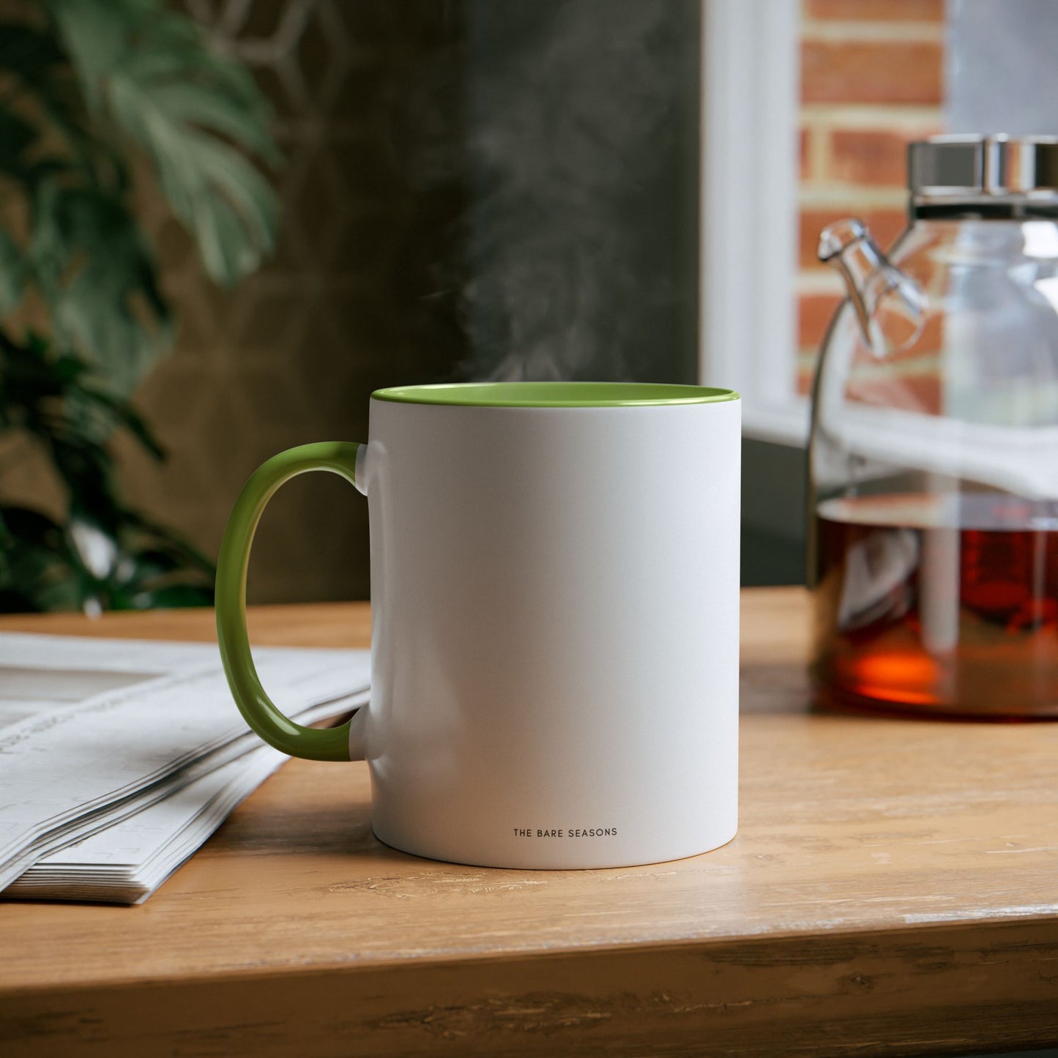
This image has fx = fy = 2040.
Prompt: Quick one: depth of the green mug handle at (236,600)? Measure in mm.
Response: 446 mm

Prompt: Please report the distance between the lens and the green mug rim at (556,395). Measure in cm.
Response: 47.4 cm

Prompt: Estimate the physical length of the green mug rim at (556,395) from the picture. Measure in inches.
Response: 3.3 in

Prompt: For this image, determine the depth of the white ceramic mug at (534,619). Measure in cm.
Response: 41.4 cm

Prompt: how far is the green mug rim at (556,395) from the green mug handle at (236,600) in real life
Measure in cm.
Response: 8.9 cm

